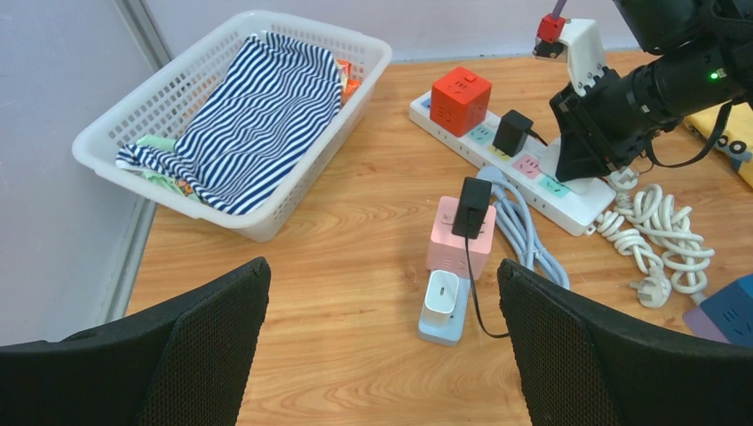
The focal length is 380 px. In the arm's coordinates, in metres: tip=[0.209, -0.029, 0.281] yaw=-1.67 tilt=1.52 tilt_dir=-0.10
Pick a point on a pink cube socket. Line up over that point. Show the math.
Pink cube socket: at (446, 259)
Going straight down, the gripper lands at: (387, 408)
Offset right in the image: about 0.060 m
Offset up in the image: about 0.129 m
Image right, in the arm's axes = (cos(yaw), sin(yaw)) = (cos(-1.67), sin(-1.67)) = (-0.099, -0.995)
Image up, in the arm's axes = (-sin(yaw), cos(yaw)) = (0.995, -0.099)
Move = offset right * image right + offset up * image up = 0.060 * (-0.099, -0.995) + 0.129 * (0.995, -0.099) = (0.122, -0.072) m
New position = tip + move = (0.209, -0.029) + (0.122, -0.072) = (0.331, -0.101) m
Distance to move = sqrt(0.122^2 + (-0.072)^2) = 0.142 m
Lined up already (within 0.02 m)? 0.142 >= 0.02, so no
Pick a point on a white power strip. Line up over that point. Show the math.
White power strip: at (571, 208)
Going straight down, the gripper lands at: (387, 408)
Offset right in the image: about 0.222 m
Offset up in the image: about 0.217 m
Image right, in the arm's axes = (cos(yaw), sin(yaw)) = (cos(-1.67), sin(-1.67)) = (-0.099, -0.995)
Image up, in the arm's axes = (-sin(yaw), cos(yaw)) = (0.995, -0.099)
Move = offset right * image right + offset up * image up = 0.222 * (-0.099, -0.995) + 0.217 * (0.995, -0.099) = (0.194, -0.242) m
New position = tip + move = (0.209, -0.029) + (0.194, -0.242) = (0.403, -0.271) m
Distance to move = sqrt(0.194^2 + (-0.242)^2) = 0.310 m
Lined up already (within 0.02 m)? 0.310 >= 0.02, so no
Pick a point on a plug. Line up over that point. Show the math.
Plug: at (477, 188)
Going straight down, the gripper lands at: (387, 408)
Offset right in the image: about 0.081 m
Offset up in the image: about 0.156 m
Image right, in the arm's axes = (cos(yaw), sin(yaw)) = (cos(-1.67), sin(-1.67)) = (-0.099, -0.995)
Image up, in the arm's axes = (-sin(yaw), cos(yaw)) = (0.995, -0.099)
Move = offset right * image right + offset up * image up = 0.081 * (-0.099, -0.995) + 0.156 * (0.995, -0.099) = (0.147, -0.096) m
New position = tip + move = (0.209, -0.029) + (0.147, -0.096) = (0.356, -0.125) m
Distance to move = sqrt(0.147^2 + (-0.096)^2) = 0.176 m
Lined up already (within 0.02 m)? 0.176 >= 0.02, so no
